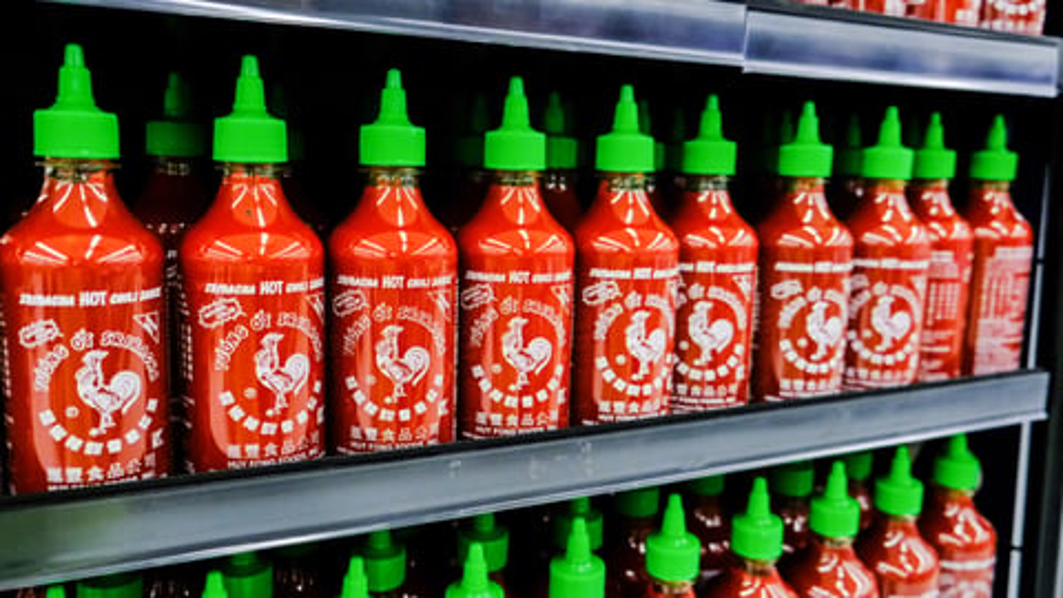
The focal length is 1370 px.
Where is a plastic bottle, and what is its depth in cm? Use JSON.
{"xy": [251, 304], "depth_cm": 75.8}
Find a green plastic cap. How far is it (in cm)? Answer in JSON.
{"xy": [74, 118], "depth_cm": 72.5}
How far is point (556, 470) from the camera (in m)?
0.830
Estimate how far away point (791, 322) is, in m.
0.964
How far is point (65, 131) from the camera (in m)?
0.726
